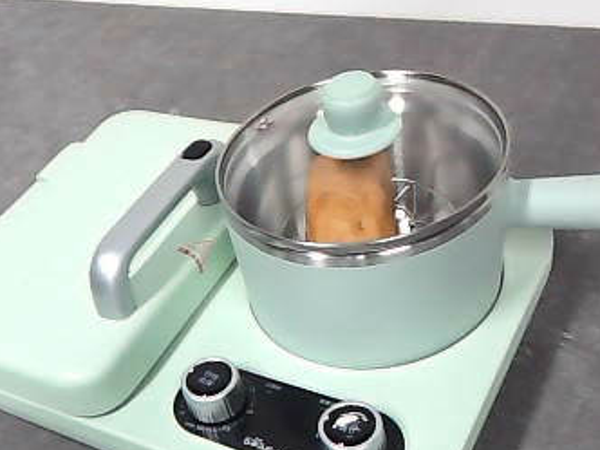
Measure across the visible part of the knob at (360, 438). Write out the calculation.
Physical size ≈ 3.3 cm
Edge pixels: (318, 438), (385, 438)
Apparent size = 385 − 318 = 67 px
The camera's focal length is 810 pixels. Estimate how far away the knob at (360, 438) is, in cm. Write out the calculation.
Distance = focal length × physical size / apparent size = 810 × 3.3 / 67 = 39.9 cm
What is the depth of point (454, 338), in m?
0.45
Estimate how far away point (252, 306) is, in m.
0.49
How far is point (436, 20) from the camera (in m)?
0.81
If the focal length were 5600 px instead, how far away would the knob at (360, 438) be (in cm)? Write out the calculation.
Distance = focal length × physical size / apparent size = 5600 × 3.3 / 67 = 275.8 cm
